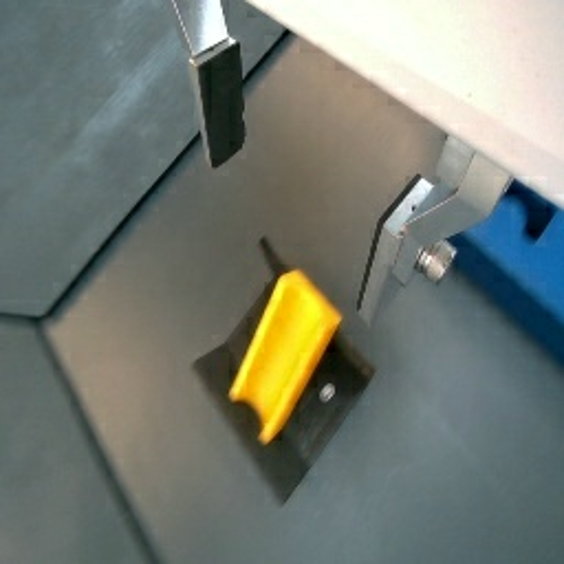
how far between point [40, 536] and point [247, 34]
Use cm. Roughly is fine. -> 43
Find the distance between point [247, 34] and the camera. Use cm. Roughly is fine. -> 40
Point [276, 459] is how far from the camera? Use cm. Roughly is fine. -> 29
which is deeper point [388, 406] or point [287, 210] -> point [287, 210]
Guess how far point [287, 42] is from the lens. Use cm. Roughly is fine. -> 42
